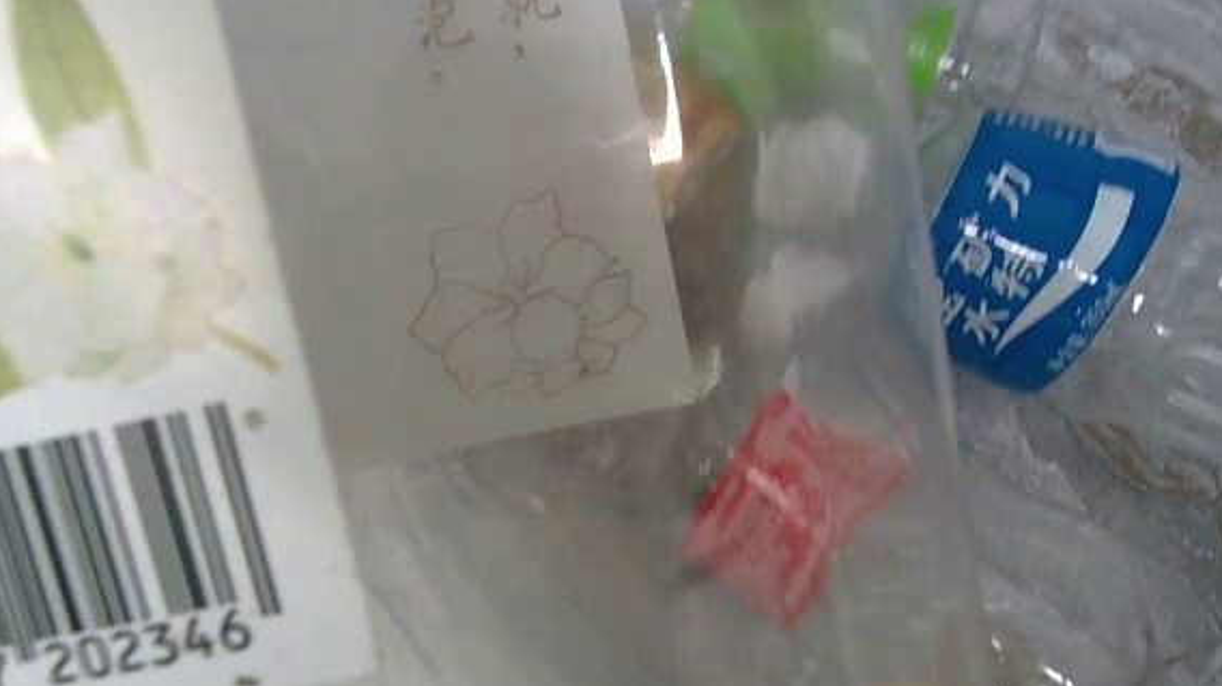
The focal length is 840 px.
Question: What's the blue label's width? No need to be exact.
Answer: 2 in

